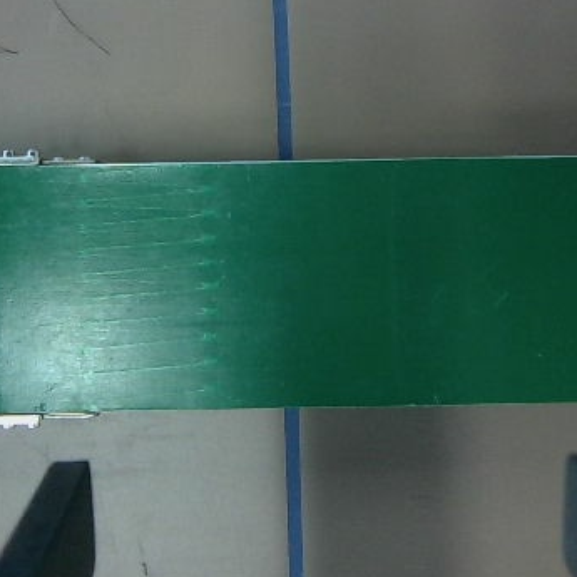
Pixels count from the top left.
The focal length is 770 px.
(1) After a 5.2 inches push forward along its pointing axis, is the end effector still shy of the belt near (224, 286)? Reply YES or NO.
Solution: YES
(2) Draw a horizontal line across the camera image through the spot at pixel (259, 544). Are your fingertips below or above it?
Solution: Above
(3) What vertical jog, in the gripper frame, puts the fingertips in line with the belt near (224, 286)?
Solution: Down: 1.1 inches
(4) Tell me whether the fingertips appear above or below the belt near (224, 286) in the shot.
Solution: Below
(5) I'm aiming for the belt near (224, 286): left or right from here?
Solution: Left
